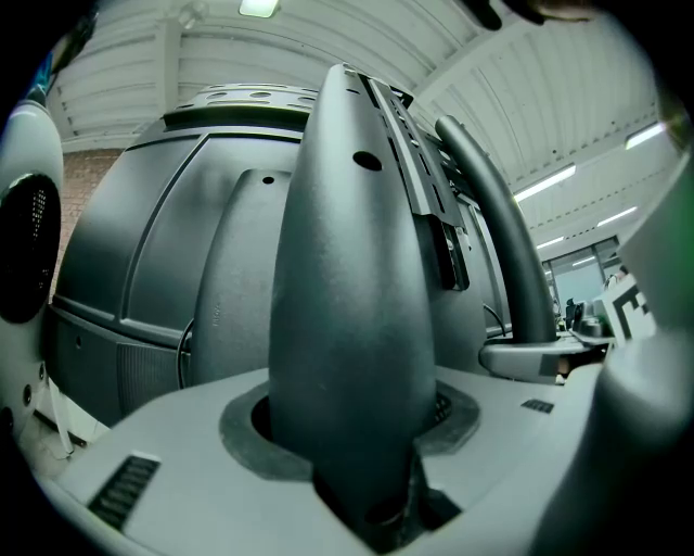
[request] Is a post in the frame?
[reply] yes
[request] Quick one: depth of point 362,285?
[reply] 6.5 centimeters
